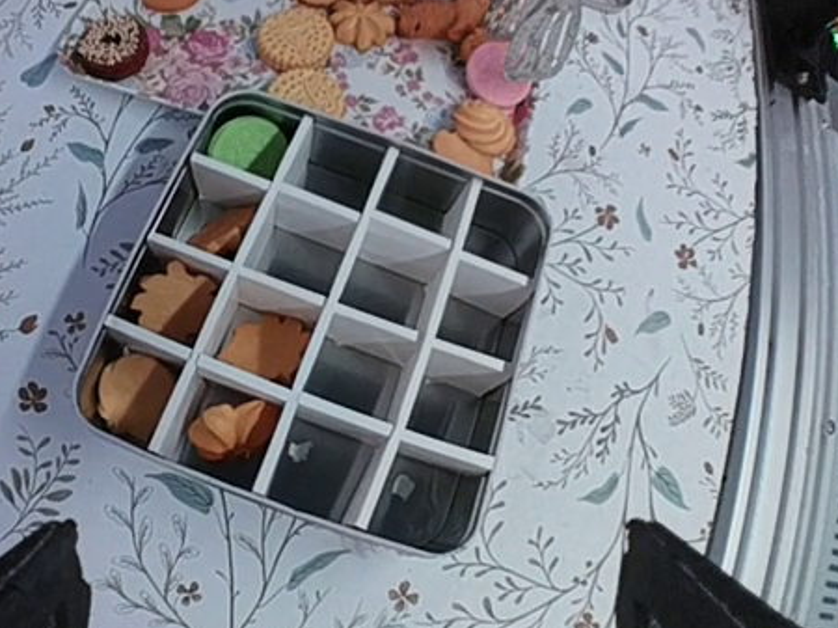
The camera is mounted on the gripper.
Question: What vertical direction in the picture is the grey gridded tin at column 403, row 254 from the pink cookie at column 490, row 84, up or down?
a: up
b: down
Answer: b

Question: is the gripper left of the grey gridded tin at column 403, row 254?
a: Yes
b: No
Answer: a

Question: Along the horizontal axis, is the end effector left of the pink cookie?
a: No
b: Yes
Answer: b

